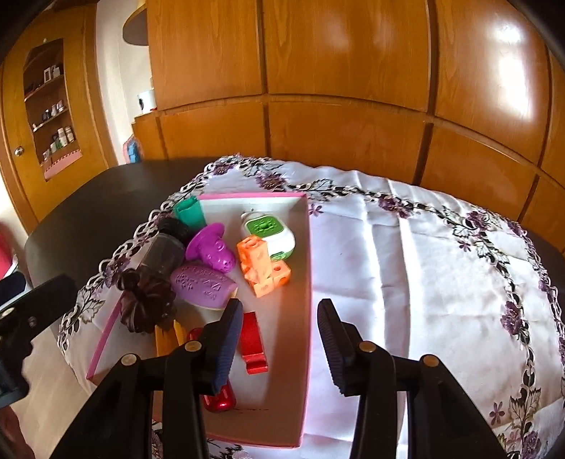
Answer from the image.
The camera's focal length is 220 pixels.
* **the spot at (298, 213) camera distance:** 32 cm
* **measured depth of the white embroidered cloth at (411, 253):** 27 cm
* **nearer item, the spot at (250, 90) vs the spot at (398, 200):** the spot at (398, 200)
